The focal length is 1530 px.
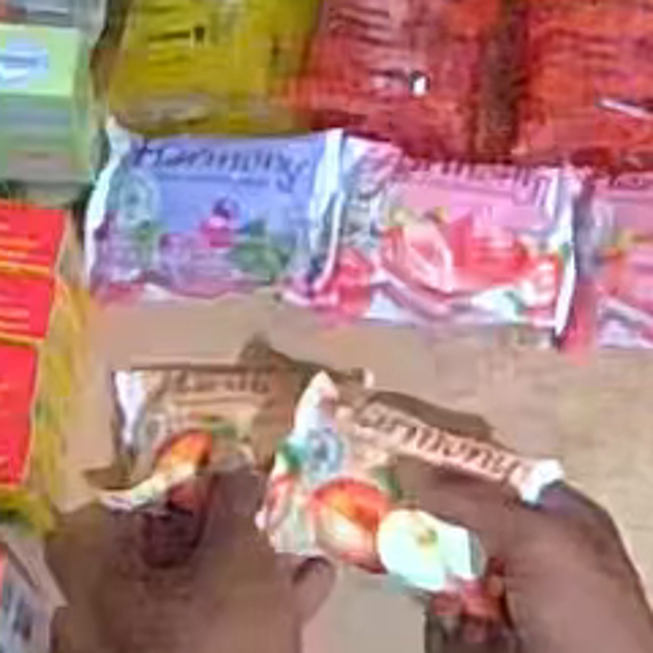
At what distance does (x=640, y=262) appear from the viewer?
0.62 metres

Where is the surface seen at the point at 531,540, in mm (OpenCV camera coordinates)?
(70, 73, 539)

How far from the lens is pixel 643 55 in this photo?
0.64 meters

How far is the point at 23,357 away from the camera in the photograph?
0.56 m

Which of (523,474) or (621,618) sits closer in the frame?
(621,618)

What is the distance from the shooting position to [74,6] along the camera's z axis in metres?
0.65

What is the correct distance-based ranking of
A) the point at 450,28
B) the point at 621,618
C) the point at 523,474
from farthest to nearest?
the point at 450,28
the point at 523,474
the point at 621,618

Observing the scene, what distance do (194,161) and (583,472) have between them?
20.3cm

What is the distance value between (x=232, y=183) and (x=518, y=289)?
0.404 feet

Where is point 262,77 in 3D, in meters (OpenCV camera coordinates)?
(-0.027, -0.105, 0.639)

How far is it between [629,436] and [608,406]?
1.5cm

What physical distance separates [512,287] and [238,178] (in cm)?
11.9

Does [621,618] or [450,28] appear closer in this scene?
[621,618]

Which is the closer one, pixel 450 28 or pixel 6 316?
pixel 6 316

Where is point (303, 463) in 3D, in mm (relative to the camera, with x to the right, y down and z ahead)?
(-9, 51, 585)

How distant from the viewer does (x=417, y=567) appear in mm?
568

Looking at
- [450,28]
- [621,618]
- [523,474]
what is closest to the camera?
[621,618]

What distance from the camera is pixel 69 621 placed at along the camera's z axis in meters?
0.62

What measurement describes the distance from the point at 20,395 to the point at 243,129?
0.16m

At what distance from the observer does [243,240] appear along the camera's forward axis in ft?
2.04

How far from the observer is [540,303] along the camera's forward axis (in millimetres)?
621

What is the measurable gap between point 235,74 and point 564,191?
0.14m

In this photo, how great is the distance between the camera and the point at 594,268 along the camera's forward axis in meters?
0.62
